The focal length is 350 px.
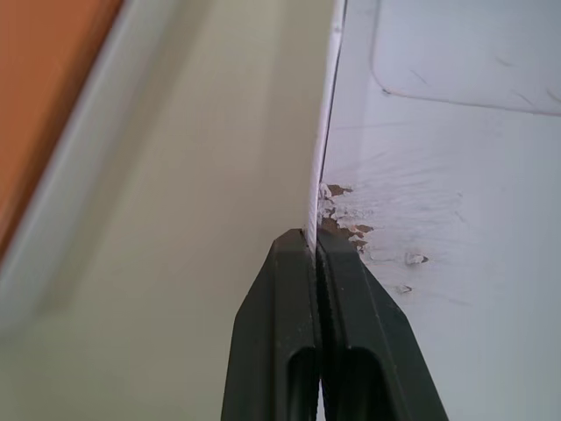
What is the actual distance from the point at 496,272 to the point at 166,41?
13.0 cm

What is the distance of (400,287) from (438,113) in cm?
5.8

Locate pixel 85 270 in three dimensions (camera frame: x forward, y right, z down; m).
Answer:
(0.111, -0.062, 0.020)

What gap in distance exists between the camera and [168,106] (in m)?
0.118

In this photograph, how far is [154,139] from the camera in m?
0.117

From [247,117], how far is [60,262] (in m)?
0.077

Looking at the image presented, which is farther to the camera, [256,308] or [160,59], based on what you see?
[160,59]

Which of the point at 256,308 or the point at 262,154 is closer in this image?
the point at 256,308

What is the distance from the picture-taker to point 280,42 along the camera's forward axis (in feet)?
0.385

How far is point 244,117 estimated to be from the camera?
4.56 inches

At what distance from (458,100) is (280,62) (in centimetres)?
6.0

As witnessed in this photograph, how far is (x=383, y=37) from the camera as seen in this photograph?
0.115 metres

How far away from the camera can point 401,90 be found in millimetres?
114

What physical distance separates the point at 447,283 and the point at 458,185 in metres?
0.031

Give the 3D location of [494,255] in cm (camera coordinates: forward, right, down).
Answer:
(10.6, 6.7, 1.4)

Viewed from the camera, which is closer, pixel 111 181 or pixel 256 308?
pixel 256 308

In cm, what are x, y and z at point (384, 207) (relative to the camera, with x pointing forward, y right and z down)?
(10.9, 3.4, -0.1)

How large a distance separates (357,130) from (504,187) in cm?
5.0

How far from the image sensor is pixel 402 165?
0.363 ft

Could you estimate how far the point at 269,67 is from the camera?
0.384 ft

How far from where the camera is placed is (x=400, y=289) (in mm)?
106
